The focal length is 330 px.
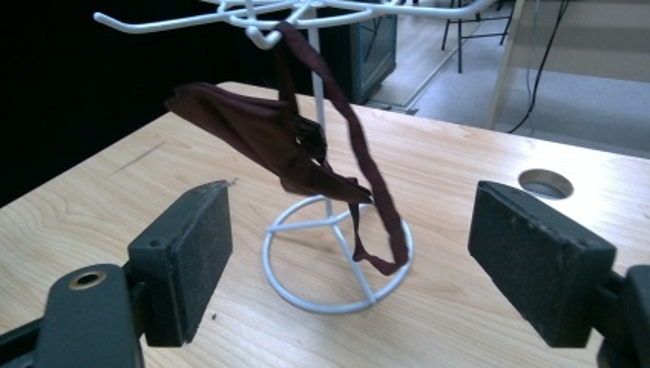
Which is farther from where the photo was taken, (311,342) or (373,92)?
(373,92)

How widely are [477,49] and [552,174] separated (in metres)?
2.265

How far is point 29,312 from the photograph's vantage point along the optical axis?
0.287 metres

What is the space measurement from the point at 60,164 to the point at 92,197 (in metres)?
0.541

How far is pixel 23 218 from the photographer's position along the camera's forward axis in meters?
0.383

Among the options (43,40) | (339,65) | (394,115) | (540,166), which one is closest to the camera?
(540,166)

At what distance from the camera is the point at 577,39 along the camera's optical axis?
3.688 feet

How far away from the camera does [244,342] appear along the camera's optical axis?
0.247 m

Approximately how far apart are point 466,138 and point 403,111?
1.419 metres

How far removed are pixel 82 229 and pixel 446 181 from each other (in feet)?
1.306

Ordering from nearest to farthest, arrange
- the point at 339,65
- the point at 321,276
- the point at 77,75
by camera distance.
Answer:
the point at 321,276, the point at 77,75, the point at 339,65

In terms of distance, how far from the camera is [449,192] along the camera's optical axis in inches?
13.56

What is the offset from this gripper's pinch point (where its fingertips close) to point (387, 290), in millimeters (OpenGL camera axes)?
(40, -78, -149)

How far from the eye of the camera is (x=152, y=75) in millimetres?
946

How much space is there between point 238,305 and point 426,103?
1737 millimetres

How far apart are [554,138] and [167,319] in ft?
5.750

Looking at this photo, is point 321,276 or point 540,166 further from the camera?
point 540,166

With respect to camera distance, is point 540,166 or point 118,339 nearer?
point 118,339

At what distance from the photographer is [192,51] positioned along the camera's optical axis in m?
1.043

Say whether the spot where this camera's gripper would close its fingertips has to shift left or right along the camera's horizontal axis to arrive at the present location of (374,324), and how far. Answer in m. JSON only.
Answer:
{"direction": "right", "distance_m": 0.029}

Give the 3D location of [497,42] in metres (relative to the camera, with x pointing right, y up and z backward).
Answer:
(1.216, 0.994, -2.326)

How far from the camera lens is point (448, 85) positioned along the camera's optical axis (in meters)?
1.931

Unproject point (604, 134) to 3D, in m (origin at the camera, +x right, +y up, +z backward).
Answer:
(1.234, 0.218, -1.455)

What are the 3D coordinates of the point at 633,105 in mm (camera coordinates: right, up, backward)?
(1492, 379, -1596)

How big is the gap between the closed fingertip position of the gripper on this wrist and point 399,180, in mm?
264

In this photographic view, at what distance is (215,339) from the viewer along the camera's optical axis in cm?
25.1

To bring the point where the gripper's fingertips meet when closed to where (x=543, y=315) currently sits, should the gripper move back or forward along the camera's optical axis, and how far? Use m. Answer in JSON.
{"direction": "back", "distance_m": 0.040}
